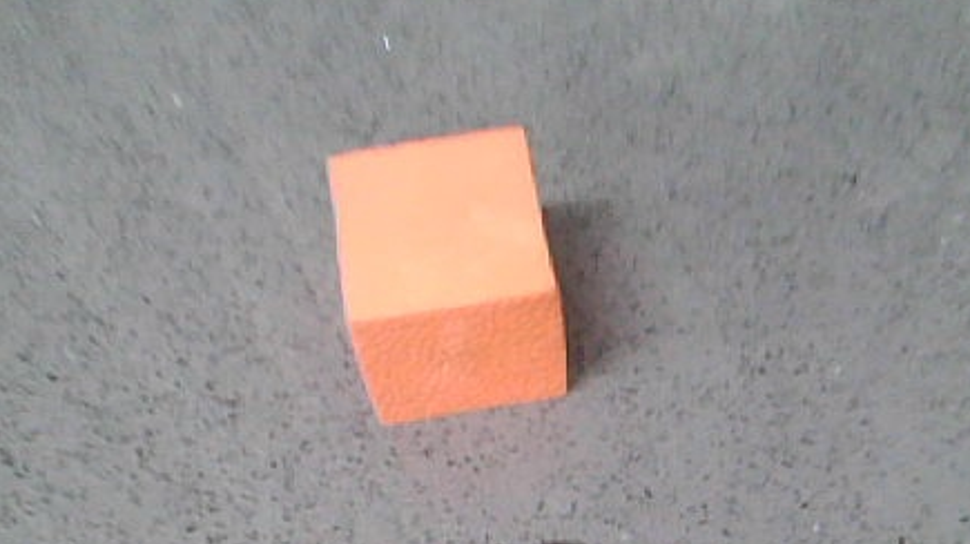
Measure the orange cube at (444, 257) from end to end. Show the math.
True size ≈ 8.2 cm
Opposite edges: (426, 141), (469, 409)
Size in the image = √((469 − 426)² + (409 − 141)²) = 271 px
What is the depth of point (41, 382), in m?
0.36
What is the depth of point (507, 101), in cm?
41.8
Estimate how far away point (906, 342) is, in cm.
35.0
